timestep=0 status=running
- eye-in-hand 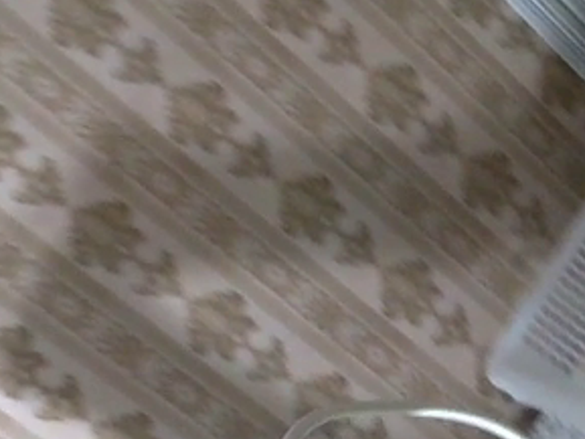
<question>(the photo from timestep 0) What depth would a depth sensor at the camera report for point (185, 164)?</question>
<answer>729 millimeters.</answer>
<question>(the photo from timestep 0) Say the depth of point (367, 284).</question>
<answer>783 millimeters.</answer>
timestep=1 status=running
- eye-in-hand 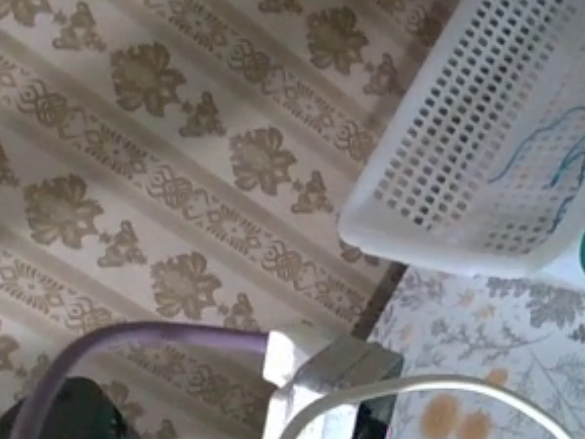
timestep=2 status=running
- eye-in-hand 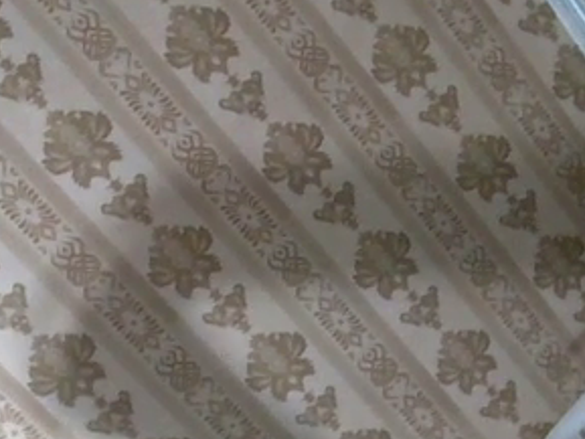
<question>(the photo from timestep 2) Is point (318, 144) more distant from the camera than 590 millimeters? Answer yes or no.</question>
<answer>Yes.</answer>
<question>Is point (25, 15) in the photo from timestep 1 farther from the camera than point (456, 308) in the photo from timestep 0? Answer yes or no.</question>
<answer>No.</answer>
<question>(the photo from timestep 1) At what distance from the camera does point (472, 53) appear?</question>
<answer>707 millimeters.</answer>
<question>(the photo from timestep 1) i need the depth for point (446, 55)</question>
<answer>697 millimeters.</answer>
